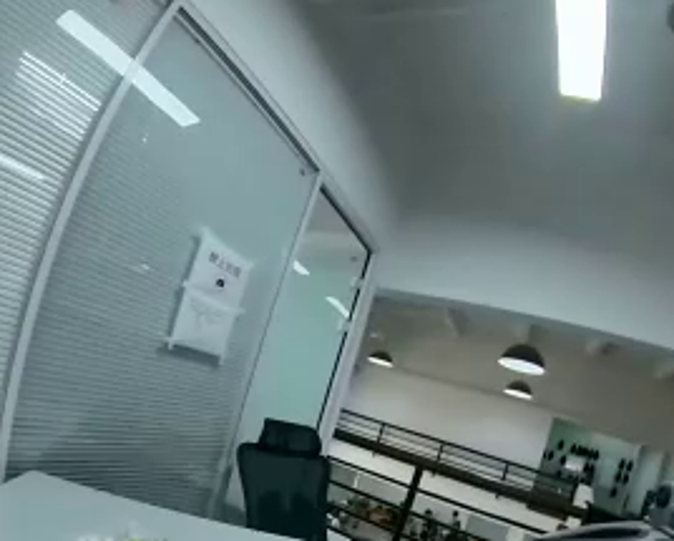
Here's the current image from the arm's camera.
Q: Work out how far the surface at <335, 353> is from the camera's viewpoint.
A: About 284.2 centimetres
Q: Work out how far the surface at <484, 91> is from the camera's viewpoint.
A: About 268.9 centimetres
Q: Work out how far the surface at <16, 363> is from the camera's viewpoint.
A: About 92.4 centimetres
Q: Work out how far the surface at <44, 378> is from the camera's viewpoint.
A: About 100.6 centimetres
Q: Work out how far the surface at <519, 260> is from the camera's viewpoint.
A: About 286.1 centimetres
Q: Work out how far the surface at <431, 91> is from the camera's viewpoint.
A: About 282.8 centimetres
